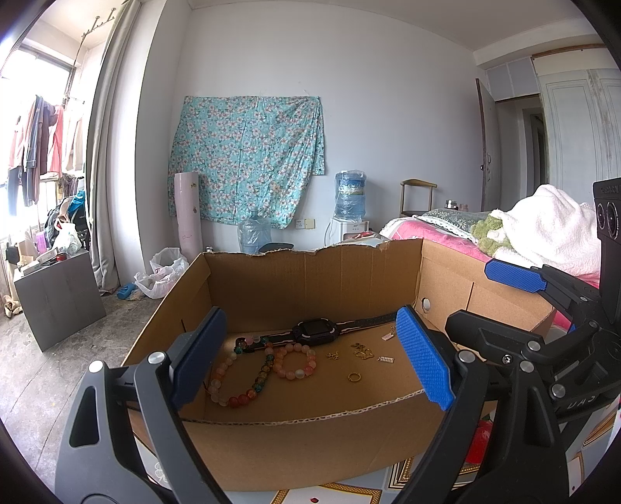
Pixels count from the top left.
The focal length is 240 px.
- farther-by pixel 406,108 vs pixel 465,297: 1.83 m
- farther-by pixel 430,194 vs pixel 214,149: 0.34 m
- farther-by pixel 352,152 vs pixel 397,346: 1.93 m
- pixel 352,152 ↔ pixel 430,194 distance: 0.98 m
- range pixel 214,149 to pixel 406,108: 2.01 m
- range pixel 397,346 to pixel 468,303: 0.11 m
- pixel 468,303 distance from viewpoint: 0.26 m
